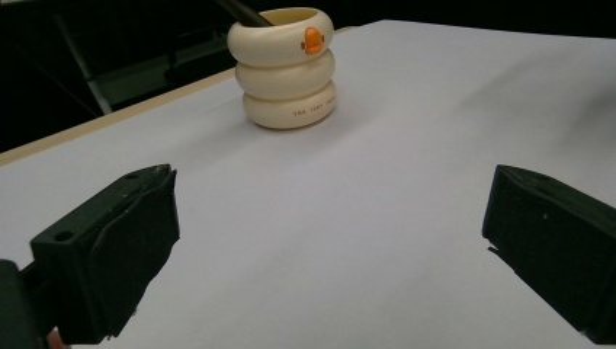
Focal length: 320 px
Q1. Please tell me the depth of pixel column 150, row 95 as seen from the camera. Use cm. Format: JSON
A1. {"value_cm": 158.4}

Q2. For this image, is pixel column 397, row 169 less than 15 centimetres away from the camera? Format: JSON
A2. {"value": false}

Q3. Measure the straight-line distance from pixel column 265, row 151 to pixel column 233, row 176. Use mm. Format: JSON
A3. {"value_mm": 42}

